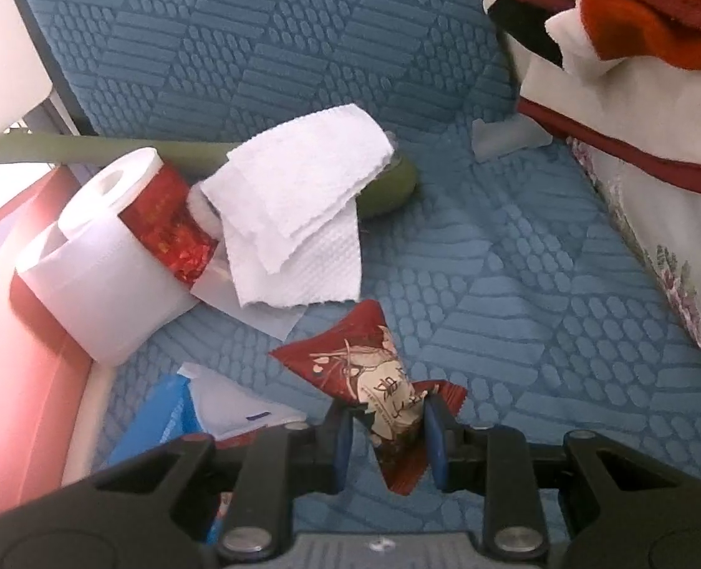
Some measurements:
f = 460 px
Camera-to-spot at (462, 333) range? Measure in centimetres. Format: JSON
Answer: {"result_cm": 23.2}
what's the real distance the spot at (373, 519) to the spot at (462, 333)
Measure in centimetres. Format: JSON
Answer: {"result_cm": 10.4}
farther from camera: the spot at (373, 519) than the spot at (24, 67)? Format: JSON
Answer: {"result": false}
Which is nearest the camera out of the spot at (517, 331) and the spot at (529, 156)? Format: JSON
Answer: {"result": "spot at (517, 331)"}
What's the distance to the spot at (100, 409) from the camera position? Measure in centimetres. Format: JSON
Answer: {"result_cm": 30.1}
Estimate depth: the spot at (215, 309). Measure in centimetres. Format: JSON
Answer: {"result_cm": 32.0}
